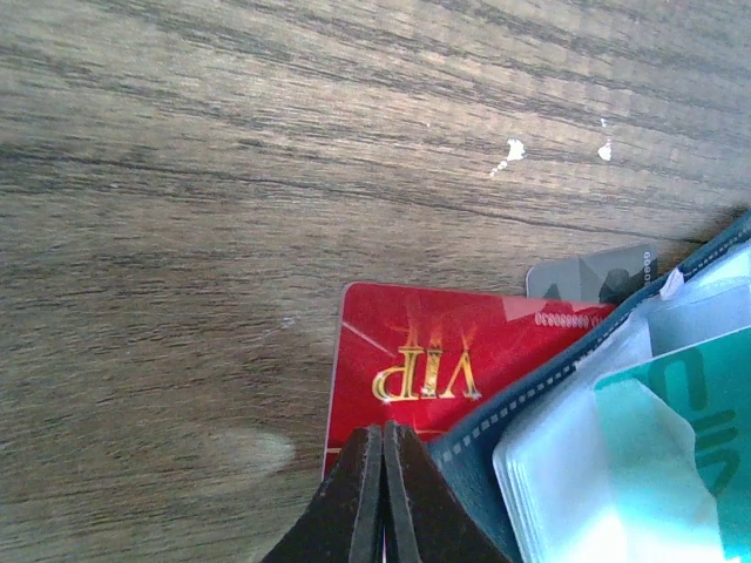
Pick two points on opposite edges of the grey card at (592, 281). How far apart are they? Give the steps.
Actual size ≈ 1.4 cm
Edges: (587, 254), (597, 301)
Size in the image = √((597 - 587)² + (301 - 254)²) = 48 px
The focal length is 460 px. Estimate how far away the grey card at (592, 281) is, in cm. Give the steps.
Depth = focal length · actual size / size in the image = 460 · 1.4 / 48 = 13.4 cm
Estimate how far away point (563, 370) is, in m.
0.11
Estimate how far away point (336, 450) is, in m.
0.10
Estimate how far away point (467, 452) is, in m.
0.10
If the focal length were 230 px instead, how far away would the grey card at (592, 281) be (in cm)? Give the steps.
Depth = focal length · actual size / size in the image = 230 · 1.4 / 48 = 6.7 cm
